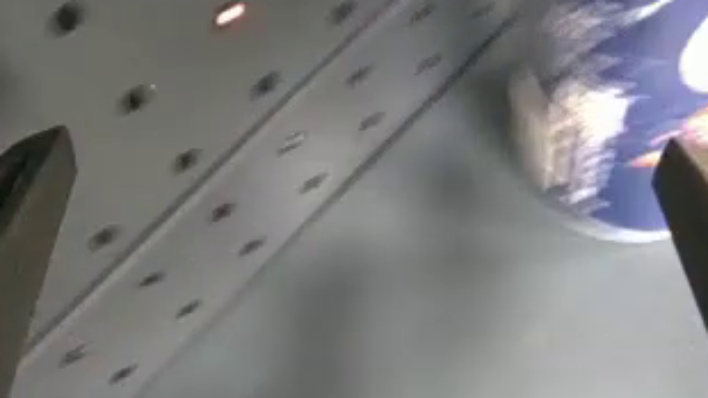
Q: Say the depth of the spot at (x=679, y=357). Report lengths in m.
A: I'd estimate 0.192 m.
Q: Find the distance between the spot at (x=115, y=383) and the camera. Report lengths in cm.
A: The depth is 19.5 cm.
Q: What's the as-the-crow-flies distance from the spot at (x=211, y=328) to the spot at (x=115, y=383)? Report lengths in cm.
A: Looks like 3.1 cm.
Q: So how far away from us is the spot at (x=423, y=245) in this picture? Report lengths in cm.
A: It's roughly 21.4 cm from the lens.
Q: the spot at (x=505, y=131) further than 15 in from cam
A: nope
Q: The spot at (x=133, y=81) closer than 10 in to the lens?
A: yep
